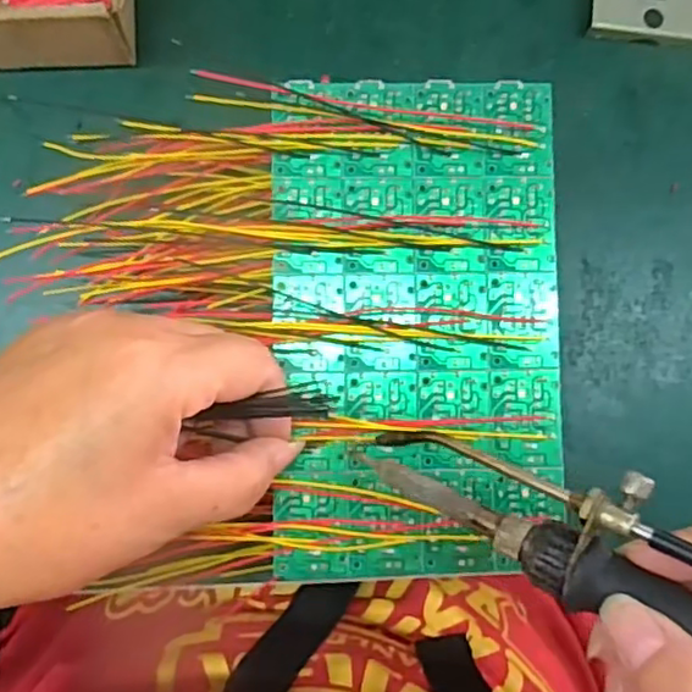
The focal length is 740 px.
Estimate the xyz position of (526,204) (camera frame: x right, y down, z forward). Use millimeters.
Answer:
(65, -51, 264)

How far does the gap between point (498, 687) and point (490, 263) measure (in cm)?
22.1

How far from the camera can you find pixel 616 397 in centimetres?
33.4

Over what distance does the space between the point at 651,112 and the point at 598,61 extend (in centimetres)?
3.5

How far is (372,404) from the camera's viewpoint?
25.9 cm

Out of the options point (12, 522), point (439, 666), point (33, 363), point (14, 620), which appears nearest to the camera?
point (12, 522)

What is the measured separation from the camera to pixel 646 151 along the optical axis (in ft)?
1.122

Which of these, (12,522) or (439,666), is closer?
(12,522)

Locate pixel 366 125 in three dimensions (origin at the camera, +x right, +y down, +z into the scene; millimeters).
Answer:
(8, -80, 265)

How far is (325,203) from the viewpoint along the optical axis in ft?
0.865

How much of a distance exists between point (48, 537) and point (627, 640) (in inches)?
5.72

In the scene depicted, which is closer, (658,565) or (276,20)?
(658,565)

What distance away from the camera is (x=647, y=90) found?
0.345 m

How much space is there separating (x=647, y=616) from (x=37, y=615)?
342 millimetres

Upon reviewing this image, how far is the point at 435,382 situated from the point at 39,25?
8.32 inches

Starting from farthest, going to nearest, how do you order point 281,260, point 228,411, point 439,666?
1. point 439,666
2. point 281,260
3. point 228,411

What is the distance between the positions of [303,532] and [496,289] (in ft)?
0.358

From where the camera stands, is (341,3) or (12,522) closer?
(12,522)

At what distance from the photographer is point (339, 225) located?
26.0 centimetres

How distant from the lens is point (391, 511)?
0.840 feet

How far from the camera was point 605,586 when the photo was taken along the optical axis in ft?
0.624

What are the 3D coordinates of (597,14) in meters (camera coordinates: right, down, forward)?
(0.117, -0.154, 0.338)

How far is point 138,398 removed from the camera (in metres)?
0.191
